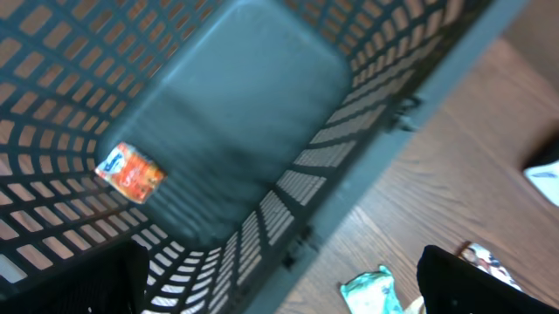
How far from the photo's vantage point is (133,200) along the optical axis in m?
0.373

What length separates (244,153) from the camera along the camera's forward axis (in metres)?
0.409

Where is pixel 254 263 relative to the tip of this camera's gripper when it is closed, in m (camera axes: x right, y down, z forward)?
(-0.018, 0.041, 0.105)

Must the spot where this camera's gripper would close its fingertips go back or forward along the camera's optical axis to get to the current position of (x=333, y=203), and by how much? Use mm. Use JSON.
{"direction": "forward", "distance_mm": 73}

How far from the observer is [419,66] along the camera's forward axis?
201mm

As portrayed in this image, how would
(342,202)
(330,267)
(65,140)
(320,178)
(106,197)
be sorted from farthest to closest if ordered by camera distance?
(330,267), (106,197), (65,140), (320,178), (342,202)

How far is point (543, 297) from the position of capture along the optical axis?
17.51 inches

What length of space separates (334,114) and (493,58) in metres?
0.307

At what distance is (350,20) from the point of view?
34.3 centimetres

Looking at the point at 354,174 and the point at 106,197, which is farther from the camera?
the point at 106,197

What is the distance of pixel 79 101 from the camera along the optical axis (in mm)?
319

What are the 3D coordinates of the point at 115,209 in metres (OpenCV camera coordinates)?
(-0.203, 0.064, 0.347)

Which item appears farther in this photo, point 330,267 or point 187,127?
point 330,267

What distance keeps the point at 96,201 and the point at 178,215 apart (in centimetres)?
10.5

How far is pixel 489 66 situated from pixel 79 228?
2.031 feet

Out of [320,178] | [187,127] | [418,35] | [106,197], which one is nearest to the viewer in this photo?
[320,178]

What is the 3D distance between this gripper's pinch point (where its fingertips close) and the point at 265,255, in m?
0.102

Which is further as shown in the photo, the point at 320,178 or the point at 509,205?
the point at 509,205

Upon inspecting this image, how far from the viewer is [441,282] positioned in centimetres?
8.2

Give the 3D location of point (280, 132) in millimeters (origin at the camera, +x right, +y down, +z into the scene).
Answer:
(0, -37, 411)

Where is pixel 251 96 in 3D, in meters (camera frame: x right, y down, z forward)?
(-0.043, -0.089, 0.414)

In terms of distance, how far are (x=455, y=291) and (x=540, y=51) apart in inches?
22.61

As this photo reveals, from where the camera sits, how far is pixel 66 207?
28.8 cm

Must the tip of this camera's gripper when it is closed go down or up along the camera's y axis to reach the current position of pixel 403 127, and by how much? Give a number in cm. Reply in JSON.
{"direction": "up", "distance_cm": 5.2}

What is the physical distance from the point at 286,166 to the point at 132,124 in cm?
22.8

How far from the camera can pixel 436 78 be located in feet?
0.558

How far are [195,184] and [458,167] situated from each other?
0.411 metres
